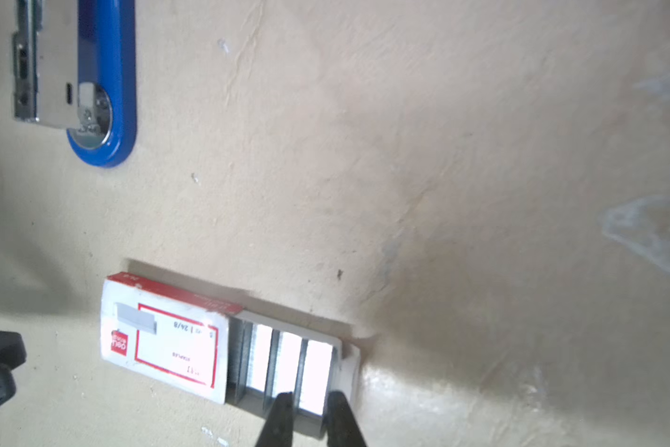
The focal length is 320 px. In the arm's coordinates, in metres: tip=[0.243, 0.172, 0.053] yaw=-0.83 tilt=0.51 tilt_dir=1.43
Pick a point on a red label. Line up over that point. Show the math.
Red label: at (165, 341)
Spot straight below the gripper: (337, 358)
Gap right in the image ≈ -0.076 m
Gap up in the image ≈ 0.001 m
Image right, in the arm's axes = (cos(yaw), sin(yaw)) = (cos(-0.83), sin(-0.83)) = (0.675, -0.738)
Image up, in the arm's axes = (-sin(yaw), cos(yaw)) = (0.738, 0.675)
Move = gap right × image right + gap up × image up = -0.076 × (0.675, -0.738) + 0.001 × (0.738, 0.675) = (-0.051, 0.057) m
Goal = tip + move = (0.243, 0.172) + (-0.051, 0.057) = (0.192, 0.229) m
Distance to move = √((-0.051)² + 0.057²) = 0.076 m
Lined up before the move (within 0.02 m)? 0.076 ≥ 0.02, so no
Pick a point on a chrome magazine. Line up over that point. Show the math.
Chrome magazine: at (56, 49)
Spot straight below the gripper: (337, 358)
Gap right in the image ≈ -0.107 m
Gap up in the image ≈ 0.116 m
Image right, in the arm's axes = (cos(yaw), sin(yaw)) = (cos(-0.83), sin(-0.83)) = (0.675, -0.738)
Image up, in the arm's axes = (-sin(yaw), cos(yaw)) = (0.738, 0.675)
Move = gap right × image right + gap up × image up = -0.107 × (0.675, -0.738) + 0.116 × (0.738, 0.675) = (0.013, 0.157) m
Goal = tip + move = (0.243, 0.172) + (0.013, 0.157) = (0.256, 0.329) m
Distance to move = √(0.013² + 0.157²) = 0.158 m
Lined up before the move (within 0.02 m)? 0.158 ≥ 0.02, so no
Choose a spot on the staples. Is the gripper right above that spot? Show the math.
Staples: at (279, 361)
Spot straight below the gripper: (337, 358)
Gap right in the image ≈ -0.026 m
Gap up in the image ≈ -0.005 m
Image right, in the arm's axes = (cos(yaw), sin(yaw)) = (cos(-0.83), sin(-0.83)) = (0.675, -0.738)
Image up, in the arm's axes = (-sin(yaw), cos(yaw)) = (0.738, 0.675)
Move = gap right × image right + gap up × image up = -0.026 × (0.675, -0.738) + (-0.005) × (0.738, 0.675) = (-0.021, 0.016) m
Goal = tip + move = (0.243, 0.172) + (-0.021, 0.016) = (0.222, 0.188) m
Distance to move = √((-0.021)² + 0.016²) = 0.026 m
Lined up (within 0.02 m)? 0.026 ≥ 0.02, so no
